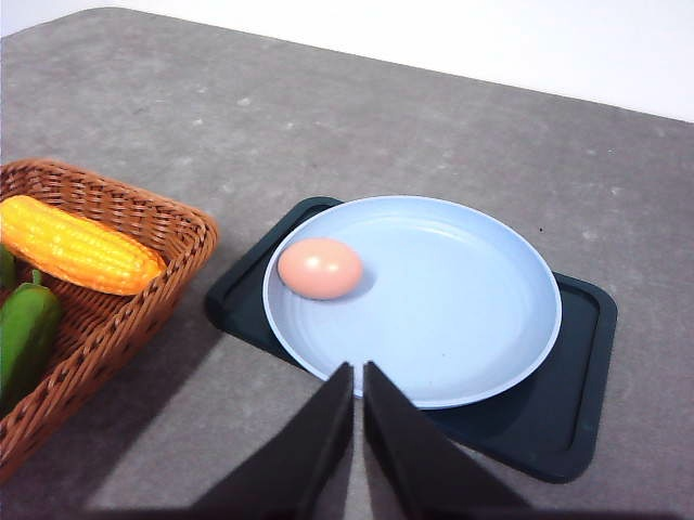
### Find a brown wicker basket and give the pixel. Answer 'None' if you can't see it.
(164, 293)

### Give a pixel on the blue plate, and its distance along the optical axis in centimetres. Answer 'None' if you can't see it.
(455, 303), 35.2 cm

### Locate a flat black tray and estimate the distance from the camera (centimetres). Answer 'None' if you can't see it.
(564, 424), 29.2 cm

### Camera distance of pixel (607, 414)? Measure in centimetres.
30.2

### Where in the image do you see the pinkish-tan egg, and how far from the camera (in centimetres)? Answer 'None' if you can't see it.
(319, 268), 32.9 cm

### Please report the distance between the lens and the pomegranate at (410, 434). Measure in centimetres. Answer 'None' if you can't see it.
None

